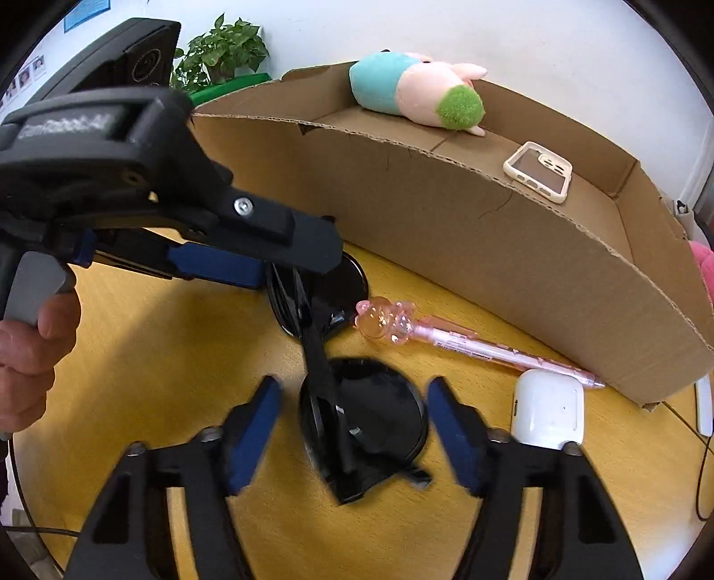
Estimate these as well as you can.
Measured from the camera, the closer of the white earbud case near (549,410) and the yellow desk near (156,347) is the white earbud case.
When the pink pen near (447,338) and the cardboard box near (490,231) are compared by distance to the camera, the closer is the cardboard box.
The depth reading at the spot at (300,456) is 10.7 cm.
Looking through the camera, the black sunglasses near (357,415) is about 11.3 cm away.
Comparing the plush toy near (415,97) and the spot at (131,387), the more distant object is the plush toy near (415,97).
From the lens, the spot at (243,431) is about 7.4 cm away.
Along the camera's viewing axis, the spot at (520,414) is 10.1 cm out.
